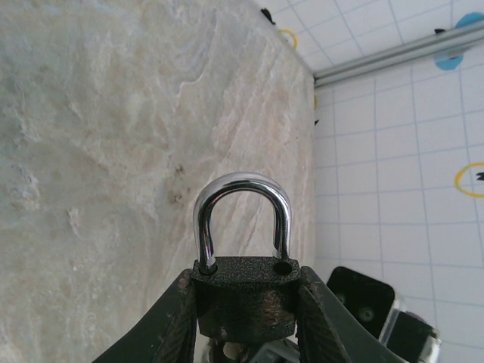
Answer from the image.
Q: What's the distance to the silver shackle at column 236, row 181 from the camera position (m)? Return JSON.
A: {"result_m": 0.091}
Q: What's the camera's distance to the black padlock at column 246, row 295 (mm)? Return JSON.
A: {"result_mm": 86}
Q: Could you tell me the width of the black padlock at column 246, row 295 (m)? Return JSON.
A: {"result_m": 0.029}
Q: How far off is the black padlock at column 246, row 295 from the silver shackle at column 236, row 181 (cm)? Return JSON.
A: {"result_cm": 3.4}
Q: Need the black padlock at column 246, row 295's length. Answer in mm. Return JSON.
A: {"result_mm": 53}
